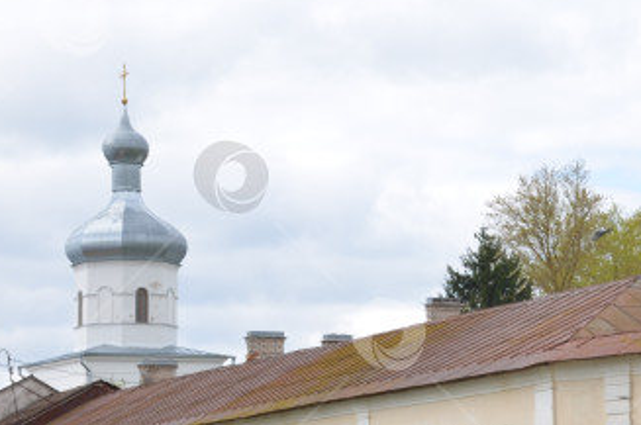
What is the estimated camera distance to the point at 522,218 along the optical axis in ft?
167

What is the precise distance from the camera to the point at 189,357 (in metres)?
66.3

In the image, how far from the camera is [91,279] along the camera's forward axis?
66629 mm

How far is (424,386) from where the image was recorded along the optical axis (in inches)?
1115

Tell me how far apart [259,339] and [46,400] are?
6900mm

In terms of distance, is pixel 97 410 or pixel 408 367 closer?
pixel 408 367

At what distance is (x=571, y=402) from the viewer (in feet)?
83.1

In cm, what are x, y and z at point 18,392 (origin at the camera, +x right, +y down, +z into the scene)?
(-830, 499, 5134)

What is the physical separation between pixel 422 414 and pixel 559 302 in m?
3.30

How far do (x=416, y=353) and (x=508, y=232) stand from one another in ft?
65.0

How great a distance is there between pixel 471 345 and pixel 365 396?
1961 mm

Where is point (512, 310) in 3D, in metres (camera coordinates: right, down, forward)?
(3.32, 1.70, 31.36)

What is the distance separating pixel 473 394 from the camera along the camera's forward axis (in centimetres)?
2748

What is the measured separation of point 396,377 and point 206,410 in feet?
24.8

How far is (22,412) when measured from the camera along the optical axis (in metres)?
50.4

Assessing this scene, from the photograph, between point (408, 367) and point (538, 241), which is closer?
point (408, 367)

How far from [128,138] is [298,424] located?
123 feet

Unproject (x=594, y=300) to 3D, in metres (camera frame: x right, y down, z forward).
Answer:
(4.40, 1.42, 28.97)

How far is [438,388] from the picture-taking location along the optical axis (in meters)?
28.3

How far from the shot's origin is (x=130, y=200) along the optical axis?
6706 cm
